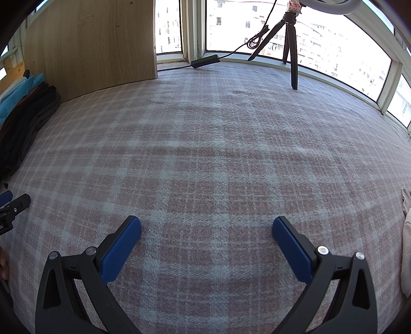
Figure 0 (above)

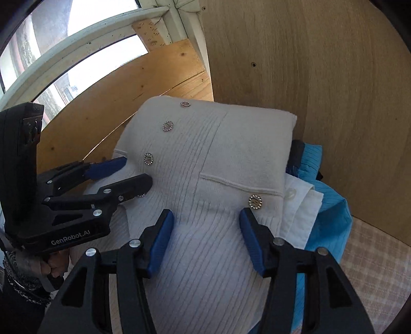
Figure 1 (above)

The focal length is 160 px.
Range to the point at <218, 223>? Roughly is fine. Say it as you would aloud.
eleven centimetres
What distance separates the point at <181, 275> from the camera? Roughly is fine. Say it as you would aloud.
eight centimetres
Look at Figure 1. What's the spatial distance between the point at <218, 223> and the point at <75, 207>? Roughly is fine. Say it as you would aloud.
twelve centimetres
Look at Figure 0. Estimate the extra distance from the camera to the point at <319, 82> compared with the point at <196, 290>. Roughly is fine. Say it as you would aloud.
twenty-seven centimetres
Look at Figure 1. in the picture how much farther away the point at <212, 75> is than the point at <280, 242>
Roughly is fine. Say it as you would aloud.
twenty centimetres
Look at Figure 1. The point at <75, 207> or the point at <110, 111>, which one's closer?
the point at <75, 207>
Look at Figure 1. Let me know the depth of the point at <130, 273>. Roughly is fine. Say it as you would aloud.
five centimetres
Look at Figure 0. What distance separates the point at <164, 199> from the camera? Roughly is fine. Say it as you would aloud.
thirteen centimetres
